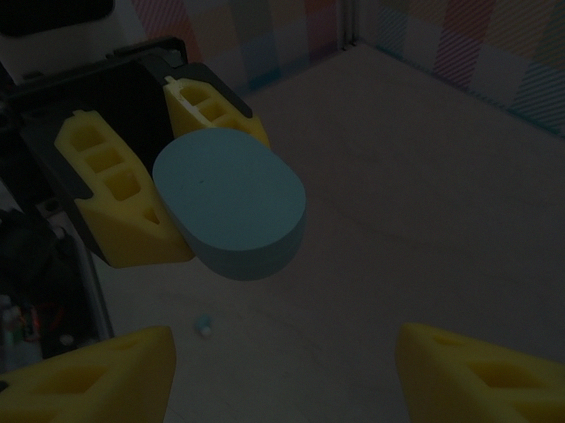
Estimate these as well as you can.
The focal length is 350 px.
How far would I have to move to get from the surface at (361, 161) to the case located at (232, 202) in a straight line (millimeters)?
501 mm
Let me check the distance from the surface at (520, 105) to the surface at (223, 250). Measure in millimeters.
684 mm
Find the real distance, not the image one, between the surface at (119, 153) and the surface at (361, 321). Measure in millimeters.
359 mm
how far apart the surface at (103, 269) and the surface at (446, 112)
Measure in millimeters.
631 mm
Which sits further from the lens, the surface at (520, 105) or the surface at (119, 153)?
the surface at (520, 105)
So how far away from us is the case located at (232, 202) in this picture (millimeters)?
104 mm
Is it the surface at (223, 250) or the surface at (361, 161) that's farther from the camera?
the surface at (361, 161)
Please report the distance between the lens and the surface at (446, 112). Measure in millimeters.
617 mm
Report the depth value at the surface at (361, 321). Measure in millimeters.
409 mm
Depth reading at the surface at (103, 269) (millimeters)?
517 mm
